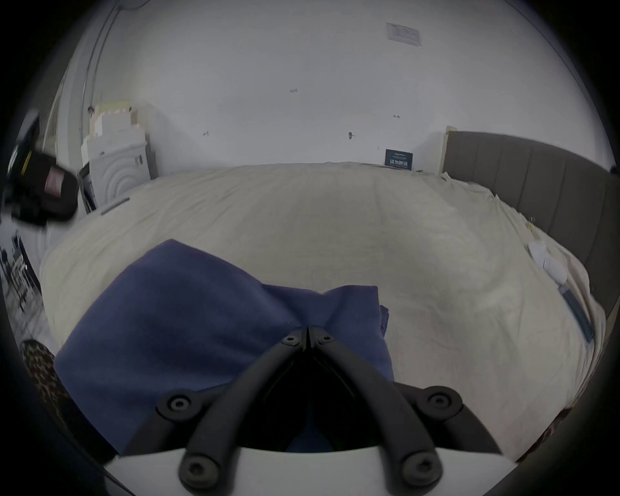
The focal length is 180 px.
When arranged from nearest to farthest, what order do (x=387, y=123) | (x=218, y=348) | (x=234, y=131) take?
(x=218, y=348), (x=387, y=123), (x=234, y=131)

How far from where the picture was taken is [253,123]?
957mm

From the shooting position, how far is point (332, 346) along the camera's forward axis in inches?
3.06

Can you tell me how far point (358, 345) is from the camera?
11.4 cm

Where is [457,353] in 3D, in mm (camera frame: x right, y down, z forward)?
(125, 89, 107)

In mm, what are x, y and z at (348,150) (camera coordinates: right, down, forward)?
(229, -591, 994)

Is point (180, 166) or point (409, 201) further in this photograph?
point (180, 166)

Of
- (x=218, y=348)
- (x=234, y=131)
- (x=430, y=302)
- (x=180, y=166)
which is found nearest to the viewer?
(x=218, y=348)

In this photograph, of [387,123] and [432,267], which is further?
[387,123]

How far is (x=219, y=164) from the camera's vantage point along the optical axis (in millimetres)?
1124

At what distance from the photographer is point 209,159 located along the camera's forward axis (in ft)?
3.636

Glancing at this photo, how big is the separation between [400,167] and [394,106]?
39.3cm

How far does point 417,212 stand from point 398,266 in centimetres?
19.7

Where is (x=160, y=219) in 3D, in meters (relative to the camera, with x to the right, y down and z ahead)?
(-0.342, -0.066, 0.324)

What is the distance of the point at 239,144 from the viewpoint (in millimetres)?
1041

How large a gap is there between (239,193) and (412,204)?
418mm

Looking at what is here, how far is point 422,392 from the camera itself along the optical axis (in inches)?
1.86

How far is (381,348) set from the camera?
112mm

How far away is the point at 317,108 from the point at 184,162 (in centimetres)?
108.2

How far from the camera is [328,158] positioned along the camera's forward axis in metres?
1.034

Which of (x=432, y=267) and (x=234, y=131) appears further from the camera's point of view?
(x=234, y=131)

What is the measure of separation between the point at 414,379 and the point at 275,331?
0.113 m

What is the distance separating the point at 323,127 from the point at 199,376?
46.44 inches
